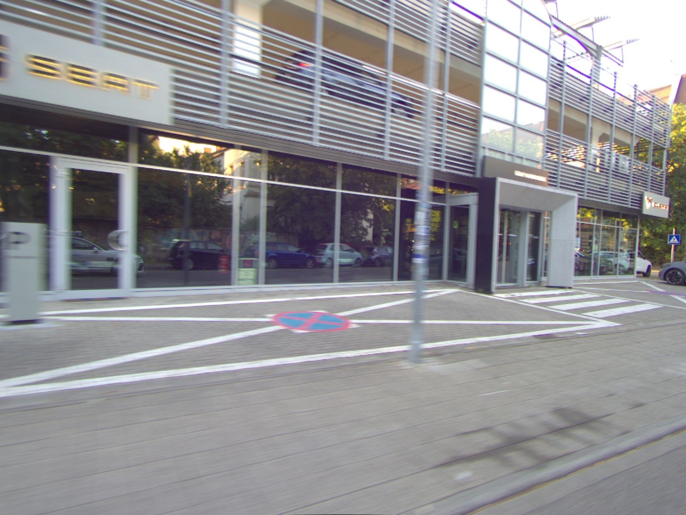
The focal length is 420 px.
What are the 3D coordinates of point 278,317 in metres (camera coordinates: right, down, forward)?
(-1.07, 0.97, 7.01)

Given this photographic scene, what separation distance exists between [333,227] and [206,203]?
16312 millimetres

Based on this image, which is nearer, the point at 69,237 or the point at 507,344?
the point at 507,344

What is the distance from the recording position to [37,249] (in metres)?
5.98

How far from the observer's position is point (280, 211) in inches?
1171

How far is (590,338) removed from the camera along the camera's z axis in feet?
23.7

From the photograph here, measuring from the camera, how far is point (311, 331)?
6443 mm

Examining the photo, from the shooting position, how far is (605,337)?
24.0 feet

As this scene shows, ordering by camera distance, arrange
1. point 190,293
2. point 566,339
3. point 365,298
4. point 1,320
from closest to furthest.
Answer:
point 1,320
point 566,339
point 190,293
point 365,298

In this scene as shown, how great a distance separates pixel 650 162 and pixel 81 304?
27.3 metres

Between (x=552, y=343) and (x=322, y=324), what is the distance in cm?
366

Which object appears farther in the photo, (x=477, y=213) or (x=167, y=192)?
(x=167, y=192)

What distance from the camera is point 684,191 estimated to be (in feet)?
78.7

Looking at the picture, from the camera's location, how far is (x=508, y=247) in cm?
1467

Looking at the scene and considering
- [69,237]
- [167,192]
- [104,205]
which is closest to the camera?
[69,237]

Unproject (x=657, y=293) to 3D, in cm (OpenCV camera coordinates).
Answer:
(1031, 113, 1384)

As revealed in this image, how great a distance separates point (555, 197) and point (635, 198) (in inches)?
460

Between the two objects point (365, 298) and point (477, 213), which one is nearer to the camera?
point (365, 298)

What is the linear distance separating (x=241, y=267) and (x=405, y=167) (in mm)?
5572

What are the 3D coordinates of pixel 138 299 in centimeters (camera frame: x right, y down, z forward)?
(-377, 75, 777)

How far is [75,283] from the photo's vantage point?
25.1ft

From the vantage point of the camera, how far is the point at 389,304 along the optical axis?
29.1 feet

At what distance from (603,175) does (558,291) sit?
8.15 m
